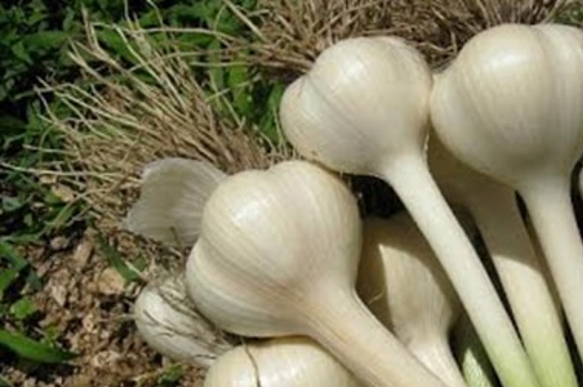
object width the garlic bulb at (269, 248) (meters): 0.062
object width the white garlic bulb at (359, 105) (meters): 0.051
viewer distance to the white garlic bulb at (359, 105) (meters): 0.628
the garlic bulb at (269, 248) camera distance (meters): 0.622
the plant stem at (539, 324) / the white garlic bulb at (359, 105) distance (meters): 0.101
